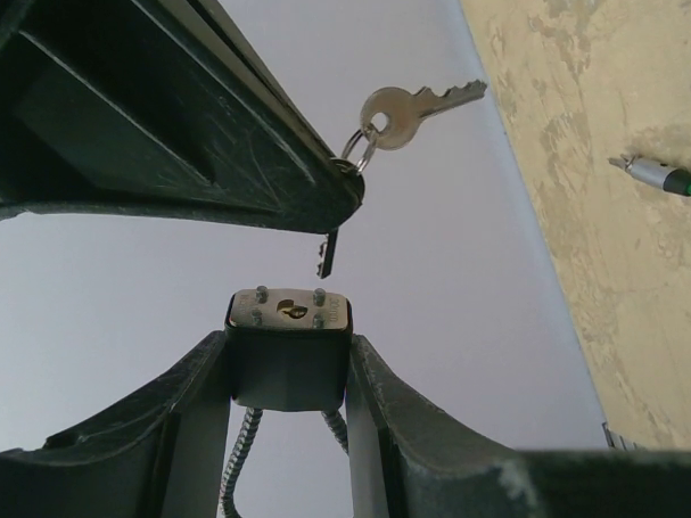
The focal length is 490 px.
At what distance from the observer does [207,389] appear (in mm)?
101

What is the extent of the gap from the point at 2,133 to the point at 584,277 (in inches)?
26.93

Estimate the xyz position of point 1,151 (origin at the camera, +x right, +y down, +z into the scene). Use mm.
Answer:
(-81, -25, 109)

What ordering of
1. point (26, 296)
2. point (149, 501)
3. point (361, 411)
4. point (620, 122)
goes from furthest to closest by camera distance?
point (26, 296) > point (620, 122) > point (361, 411) > point (149, 501)

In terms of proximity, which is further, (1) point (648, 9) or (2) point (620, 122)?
(2) point (620, 122)

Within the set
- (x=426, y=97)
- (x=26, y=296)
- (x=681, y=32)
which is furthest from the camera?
(x=26, y=296)

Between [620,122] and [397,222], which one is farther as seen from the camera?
[397,222]

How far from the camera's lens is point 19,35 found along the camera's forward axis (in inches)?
3.61

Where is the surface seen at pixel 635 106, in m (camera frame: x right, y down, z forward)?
(0.275, -0.145, 0.479)

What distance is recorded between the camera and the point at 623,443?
28.40 inches

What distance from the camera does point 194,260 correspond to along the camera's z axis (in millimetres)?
701

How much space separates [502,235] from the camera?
0.77 m

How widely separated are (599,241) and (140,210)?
23.80 inches

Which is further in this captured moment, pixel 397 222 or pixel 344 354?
pixel 397 222

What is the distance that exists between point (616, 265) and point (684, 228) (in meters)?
0.12

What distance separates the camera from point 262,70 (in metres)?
0.12

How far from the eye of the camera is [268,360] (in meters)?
0.13

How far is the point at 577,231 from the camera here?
643mm

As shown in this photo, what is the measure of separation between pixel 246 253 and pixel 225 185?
606mm

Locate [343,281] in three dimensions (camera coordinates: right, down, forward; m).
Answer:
(-0.005, 0.034, 0.736)

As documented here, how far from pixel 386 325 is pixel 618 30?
459mm

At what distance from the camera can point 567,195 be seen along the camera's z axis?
63.7 centimetres
